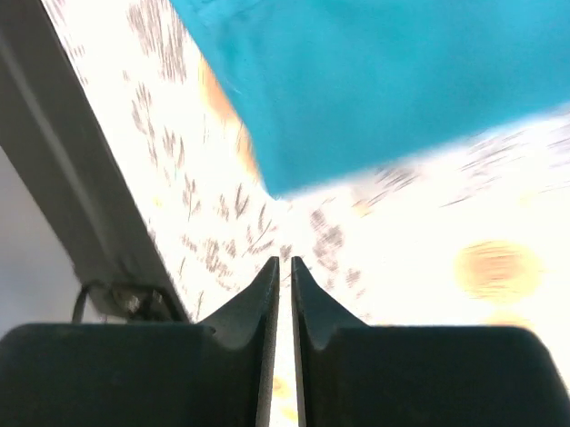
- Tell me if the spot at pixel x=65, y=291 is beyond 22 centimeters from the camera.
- yes
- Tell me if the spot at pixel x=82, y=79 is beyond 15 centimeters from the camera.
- yes
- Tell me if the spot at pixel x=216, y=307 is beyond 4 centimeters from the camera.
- yes
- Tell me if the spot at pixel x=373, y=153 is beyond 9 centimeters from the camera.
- yes
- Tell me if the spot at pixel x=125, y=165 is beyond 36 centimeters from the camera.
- no
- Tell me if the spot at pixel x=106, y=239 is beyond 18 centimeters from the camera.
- yes
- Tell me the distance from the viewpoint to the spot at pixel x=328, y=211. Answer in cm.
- 20.9 centimeters
